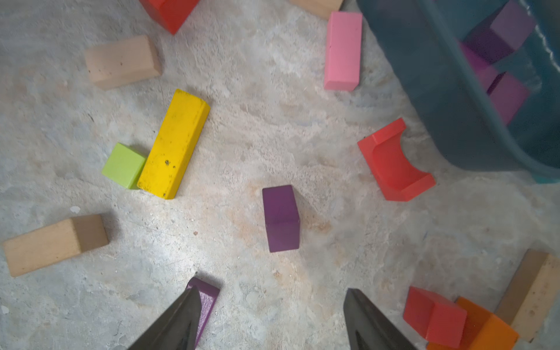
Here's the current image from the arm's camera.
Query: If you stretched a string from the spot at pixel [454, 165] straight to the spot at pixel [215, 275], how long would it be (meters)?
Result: ~0.249 meters
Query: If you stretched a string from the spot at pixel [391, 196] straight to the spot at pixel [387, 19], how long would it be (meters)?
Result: ~0.144 meters
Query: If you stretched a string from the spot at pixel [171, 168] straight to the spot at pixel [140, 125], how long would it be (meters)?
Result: ~0.058 meters
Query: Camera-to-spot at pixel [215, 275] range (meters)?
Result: ~0.188 meters
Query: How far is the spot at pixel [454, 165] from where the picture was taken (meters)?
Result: ~0.187 meters
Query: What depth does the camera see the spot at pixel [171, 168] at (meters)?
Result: ~0.176 meters
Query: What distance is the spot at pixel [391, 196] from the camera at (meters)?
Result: ~0.180 meters
